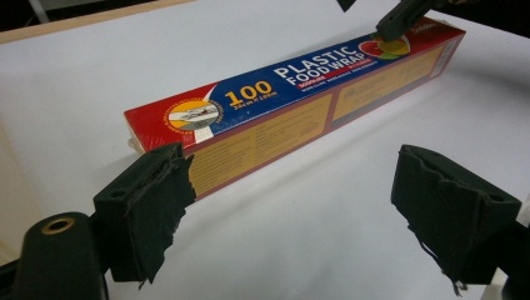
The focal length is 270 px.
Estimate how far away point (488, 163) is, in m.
0.23
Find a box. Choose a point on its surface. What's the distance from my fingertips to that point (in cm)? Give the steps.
Where the fingertips would meet: pixel (288, 168), depth: about 11.4 cm
Box: pixel (281, 106), depth: about 18.3 cm
Ahead = object depth - fingertip depth = 18.3 - 11.4 = 6.9 cm
Right of the fingertips: about 0.2 cm
Down from the fingertips: about -3.7 cm
Straight-line distance = sqrt(ahead^2 + right^2 + down^2) = sqrt(6.9^2 + 0.2^2 + (-3.7)^2) = 7.8 cm
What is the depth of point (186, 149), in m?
0.15
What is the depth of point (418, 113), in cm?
27.2
